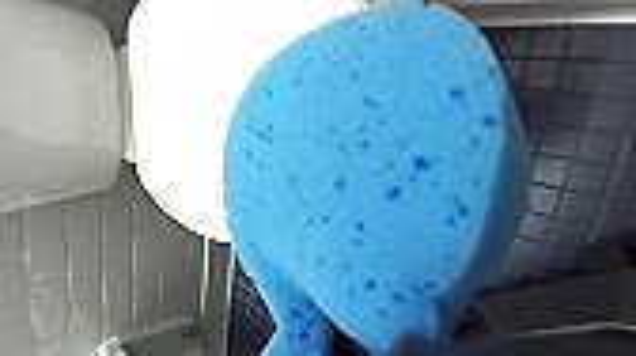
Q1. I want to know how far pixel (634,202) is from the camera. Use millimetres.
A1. 502 mm

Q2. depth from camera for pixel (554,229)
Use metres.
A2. 0.568 m

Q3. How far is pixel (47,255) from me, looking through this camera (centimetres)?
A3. 78.1 cm

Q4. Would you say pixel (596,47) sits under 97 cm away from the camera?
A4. yes

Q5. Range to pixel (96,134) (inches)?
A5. 24.0 in

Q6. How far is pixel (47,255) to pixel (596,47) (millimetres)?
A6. 1168 mm

